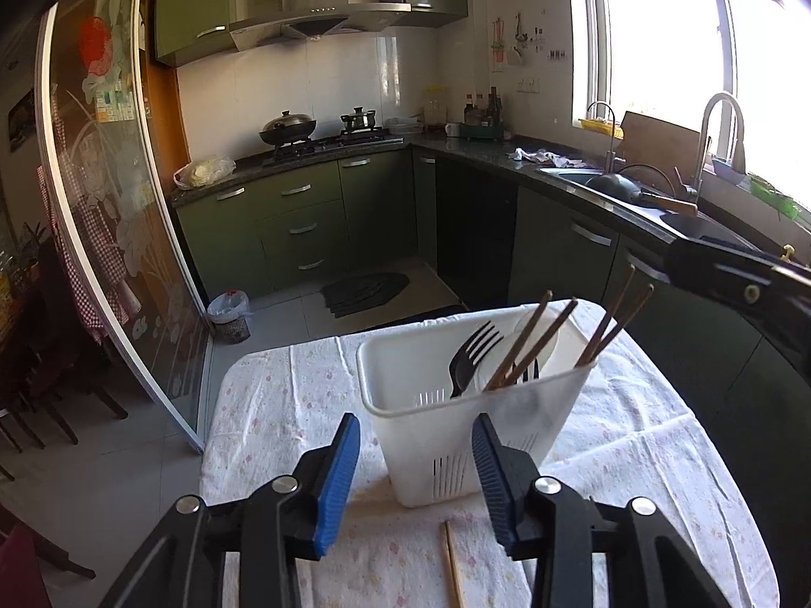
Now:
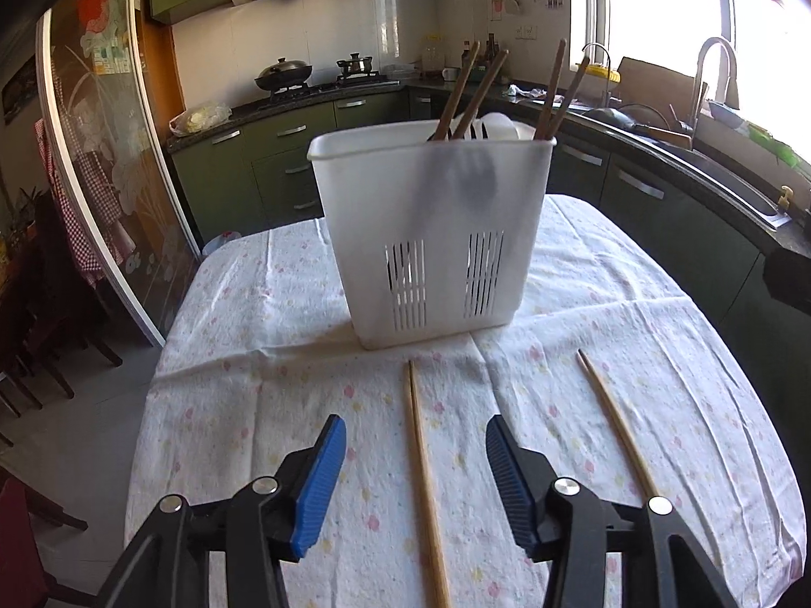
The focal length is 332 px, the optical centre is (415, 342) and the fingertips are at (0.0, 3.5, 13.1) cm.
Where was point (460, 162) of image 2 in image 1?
[510, 400]
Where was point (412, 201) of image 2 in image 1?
[463, 432]
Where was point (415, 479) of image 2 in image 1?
out of view
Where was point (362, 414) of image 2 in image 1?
[407, 568]
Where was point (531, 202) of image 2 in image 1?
[568, 405]
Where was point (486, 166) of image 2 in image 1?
[532, 398]
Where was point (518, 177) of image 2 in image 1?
[559, 396]
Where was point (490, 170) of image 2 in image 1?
[535, 399]
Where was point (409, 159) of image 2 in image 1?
[466, 408]
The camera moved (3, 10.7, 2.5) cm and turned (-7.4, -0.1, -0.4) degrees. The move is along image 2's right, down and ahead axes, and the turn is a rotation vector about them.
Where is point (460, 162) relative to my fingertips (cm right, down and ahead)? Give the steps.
In image 1: (510, 400)
Lens distortion: too large to triangulate
Depth ≈ 15.9 cm
Right of the camera ≈ 2.4 cm
Down from the camera ≈ -9.7 cm
Offset = (right, down, depth) - fingertips = (2.4, -9.7, 15.9) - (0.0, 3.5, 13.1) = (2.4, -13.2, 2.8) cm
Between the fingers? no
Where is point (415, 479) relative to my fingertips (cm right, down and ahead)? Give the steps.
In image 1: out of view, so can't triangulate
Depth ≈ 19.5 cm
Right of the camera ≈ 0.0 cm
Down from the camera ≈ 8.6 cm
Offset = (right, down, depth) - fingertips = (0.0, 8.6, 19.5) - (0.0, 3.5, 13.1) = (0.0, 5.1, 6.4) cm
Between the fingers? no
